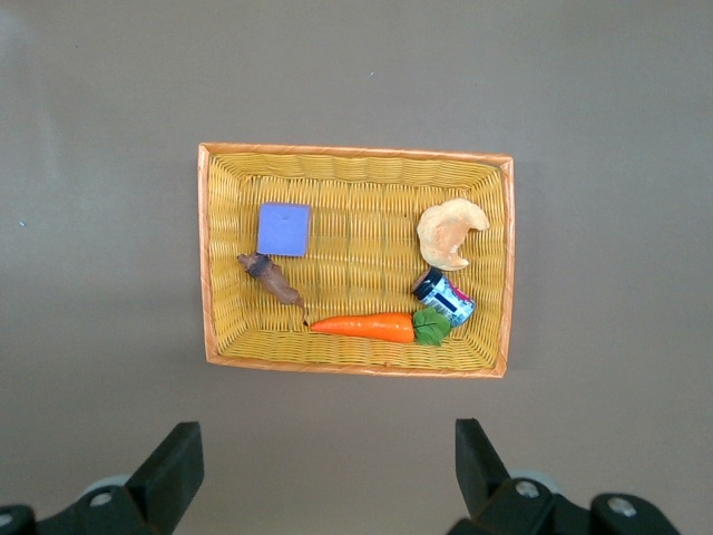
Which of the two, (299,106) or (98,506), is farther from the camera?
(299,106)

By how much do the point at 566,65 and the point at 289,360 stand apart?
54.1 cm

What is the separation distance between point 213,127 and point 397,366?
0.409 metres

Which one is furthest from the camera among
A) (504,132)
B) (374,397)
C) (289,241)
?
(374,397)

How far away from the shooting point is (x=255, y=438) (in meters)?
0.632

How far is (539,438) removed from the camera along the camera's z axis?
0.625m

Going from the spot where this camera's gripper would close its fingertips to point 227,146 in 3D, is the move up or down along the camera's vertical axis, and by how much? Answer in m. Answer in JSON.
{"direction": "up", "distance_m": 0.209}

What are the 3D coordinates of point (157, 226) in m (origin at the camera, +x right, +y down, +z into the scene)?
(-0.285, -0.060, 0.607)

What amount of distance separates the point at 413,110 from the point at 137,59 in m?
0.385

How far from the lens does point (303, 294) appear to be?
0.608 meters

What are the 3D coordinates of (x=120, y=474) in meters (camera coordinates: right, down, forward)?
(-0.357, 0.307, 0.640)

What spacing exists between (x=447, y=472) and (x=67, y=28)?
2.693 ft

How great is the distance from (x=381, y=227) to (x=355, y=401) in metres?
0.253

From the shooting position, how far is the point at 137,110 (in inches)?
23.29

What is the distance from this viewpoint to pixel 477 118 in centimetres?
58.4

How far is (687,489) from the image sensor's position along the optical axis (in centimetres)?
62.8

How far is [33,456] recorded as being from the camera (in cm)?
64.0

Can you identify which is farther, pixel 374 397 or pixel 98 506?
pixel 374 397

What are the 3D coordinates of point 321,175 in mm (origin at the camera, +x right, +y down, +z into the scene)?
(-50, -125, 577)

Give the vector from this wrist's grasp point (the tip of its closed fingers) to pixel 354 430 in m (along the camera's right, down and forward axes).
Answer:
(0.005, 0.176, 0.465)

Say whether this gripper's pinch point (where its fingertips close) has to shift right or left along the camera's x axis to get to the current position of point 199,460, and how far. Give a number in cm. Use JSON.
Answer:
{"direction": "left", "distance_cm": 4.3}

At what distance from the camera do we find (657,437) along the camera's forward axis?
62.2 centimetres

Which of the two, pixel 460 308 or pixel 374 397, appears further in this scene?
pixel 374 397

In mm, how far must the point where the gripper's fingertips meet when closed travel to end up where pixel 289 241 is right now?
398

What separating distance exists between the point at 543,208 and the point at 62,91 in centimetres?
68.4

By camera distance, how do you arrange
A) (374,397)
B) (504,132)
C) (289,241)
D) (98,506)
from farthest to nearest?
(374,397) > (504,132) > (289,241) > (98,506)

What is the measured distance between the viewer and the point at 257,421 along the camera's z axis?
63.0 centimetres
